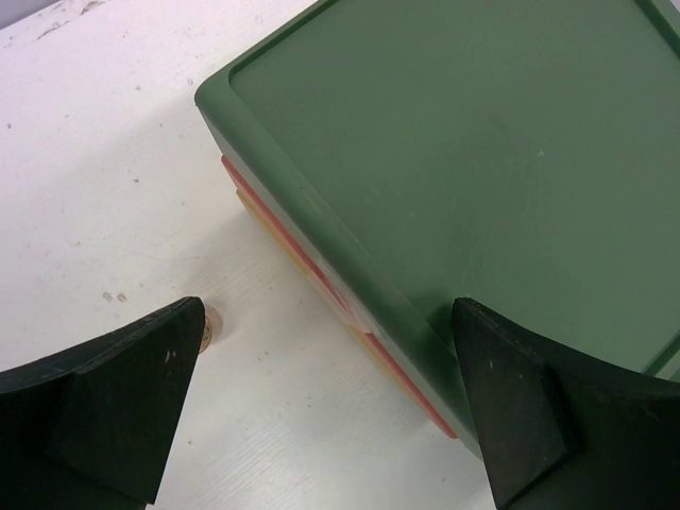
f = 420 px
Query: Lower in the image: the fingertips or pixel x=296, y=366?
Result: pixel x=296, y=366
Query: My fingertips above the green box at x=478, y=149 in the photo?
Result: no
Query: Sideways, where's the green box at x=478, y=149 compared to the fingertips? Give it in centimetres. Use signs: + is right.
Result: 5.8
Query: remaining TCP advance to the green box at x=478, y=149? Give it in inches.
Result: 2.0
